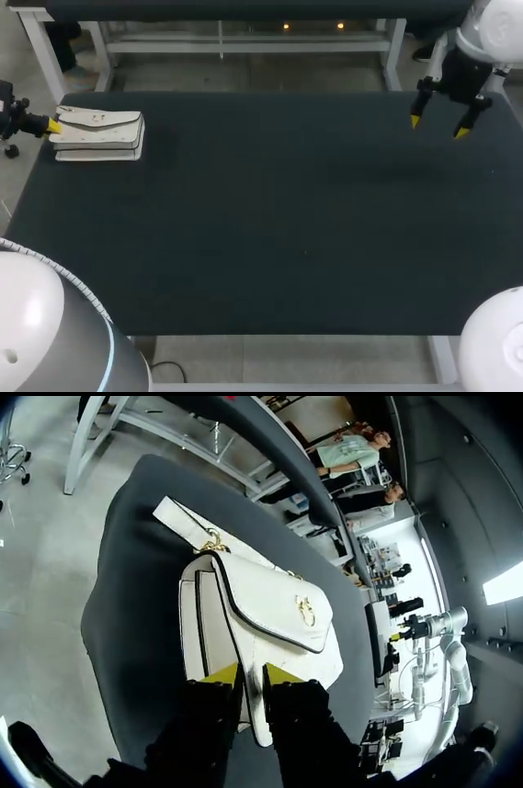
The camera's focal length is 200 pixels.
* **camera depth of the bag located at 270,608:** 133 millimetres.
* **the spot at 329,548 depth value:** 4089 millimetres.
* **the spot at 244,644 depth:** 113 millimetres.
